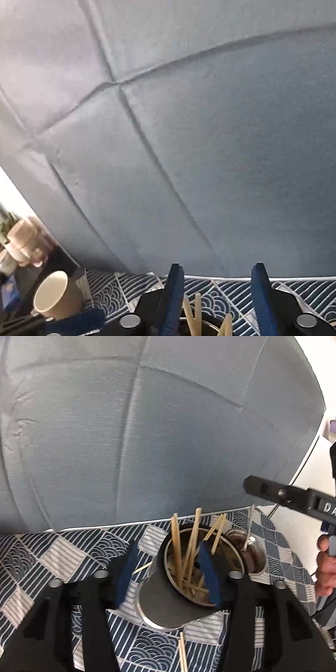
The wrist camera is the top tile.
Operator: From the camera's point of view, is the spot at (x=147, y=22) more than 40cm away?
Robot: No
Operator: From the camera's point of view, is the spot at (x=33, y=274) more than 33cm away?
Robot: Yes
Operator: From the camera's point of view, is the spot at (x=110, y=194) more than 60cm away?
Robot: No
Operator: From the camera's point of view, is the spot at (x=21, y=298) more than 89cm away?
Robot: No
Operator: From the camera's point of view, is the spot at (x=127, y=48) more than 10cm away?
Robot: Yes
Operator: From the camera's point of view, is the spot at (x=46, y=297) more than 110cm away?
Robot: No
